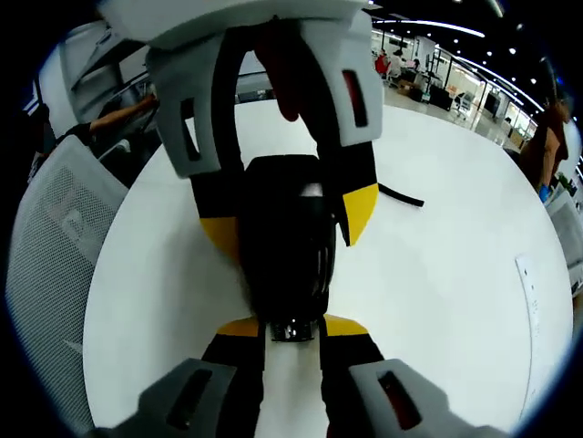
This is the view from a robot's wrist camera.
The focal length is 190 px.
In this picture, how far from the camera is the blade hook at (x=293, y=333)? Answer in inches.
Roughly 4.3 inches.

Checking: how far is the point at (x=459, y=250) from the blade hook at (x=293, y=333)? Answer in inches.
Roughly 7.4 inches.

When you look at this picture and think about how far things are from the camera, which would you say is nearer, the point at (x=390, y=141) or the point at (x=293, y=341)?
The point at (x=293, y=341).

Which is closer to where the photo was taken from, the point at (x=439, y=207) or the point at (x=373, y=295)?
The point at (x=373, y=295).

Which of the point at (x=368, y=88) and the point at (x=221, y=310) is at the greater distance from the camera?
The point at (x=221, y=310).

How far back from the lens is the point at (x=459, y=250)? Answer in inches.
Roughly 5.9 inches.

